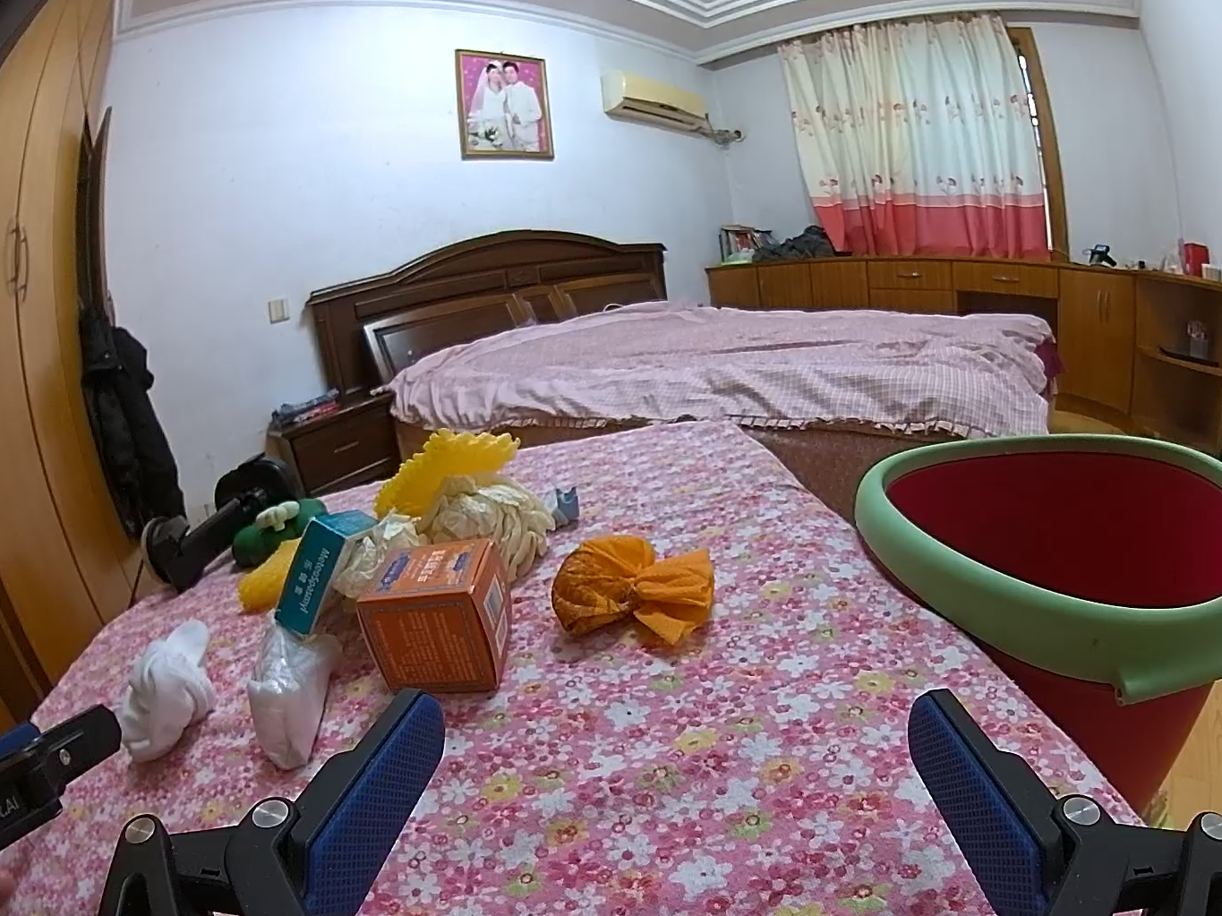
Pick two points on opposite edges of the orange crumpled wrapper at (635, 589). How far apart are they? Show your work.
Actual size ≈ 6.5 cm
Edges: (553, 579), (713, 599)
Apparent size = √((713 − 553)² + (599 − 579)²) = 161 px
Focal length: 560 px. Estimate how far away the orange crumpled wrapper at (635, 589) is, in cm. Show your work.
Distance from the camera = focal length × actual size / apparent size = 560 × 6.5 / 161 = 22.6 cm
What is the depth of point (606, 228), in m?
2.785
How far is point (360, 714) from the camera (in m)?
0.183
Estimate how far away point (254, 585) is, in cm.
27.4
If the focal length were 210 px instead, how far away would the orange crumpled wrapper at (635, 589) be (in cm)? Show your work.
Distance from the camera = focal length × actual size / apparent size = 210 × 6.5 / 161 = 8.5 cm
